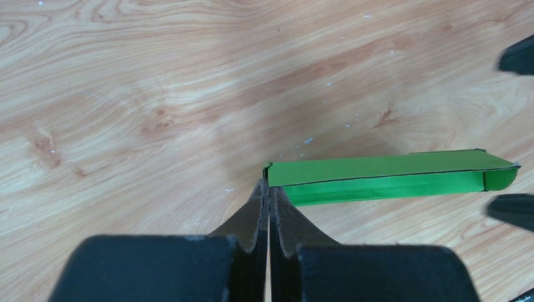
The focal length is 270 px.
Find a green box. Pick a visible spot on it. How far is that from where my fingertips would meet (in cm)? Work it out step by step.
Where the fingertips would meet: at (269, 185), depth ≈ 14.9 cm
Green box: at (462, 171), depth ≈ 13.2 cm
Forward = object depth − fingertip depth = 13.2 − 14.9 = -1.7 cm
Right of the fingertips ≈ 9.5 cm
Down from the fingertips ≈ -0.9 cm
Straight-line distance = √(forward² + right² + down²) = √((-1.7)² + 9.5² + (-0.9)²) = 9.7 cm
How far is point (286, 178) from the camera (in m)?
0.137
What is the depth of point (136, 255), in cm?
3.1
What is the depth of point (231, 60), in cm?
23.1
